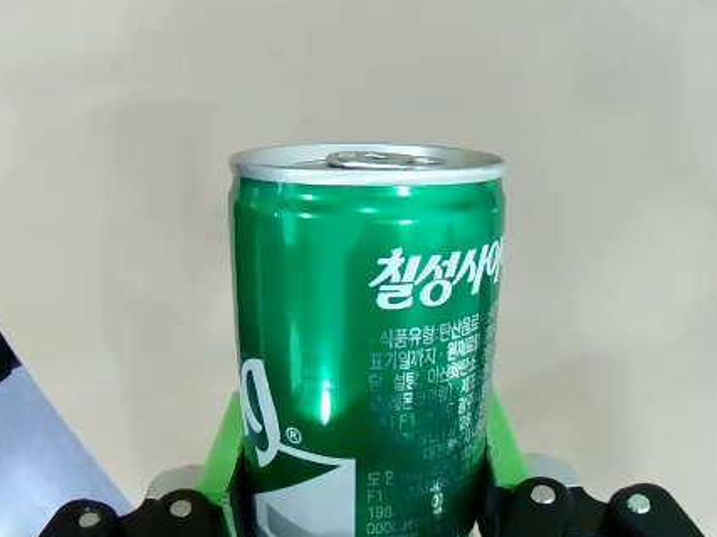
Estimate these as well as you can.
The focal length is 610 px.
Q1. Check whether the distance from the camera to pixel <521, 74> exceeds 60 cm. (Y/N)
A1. N

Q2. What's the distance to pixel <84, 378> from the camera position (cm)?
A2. 41.2 cm, roughly.

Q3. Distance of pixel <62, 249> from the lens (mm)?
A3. 373 mm or so.

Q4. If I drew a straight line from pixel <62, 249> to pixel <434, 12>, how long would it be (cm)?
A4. Roughly 27.7 cm in a straight line.

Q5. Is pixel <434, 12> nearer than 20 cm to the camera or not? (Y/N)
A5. N

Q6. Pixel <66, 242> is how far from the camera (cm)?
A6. 37.1 cm, roughly.

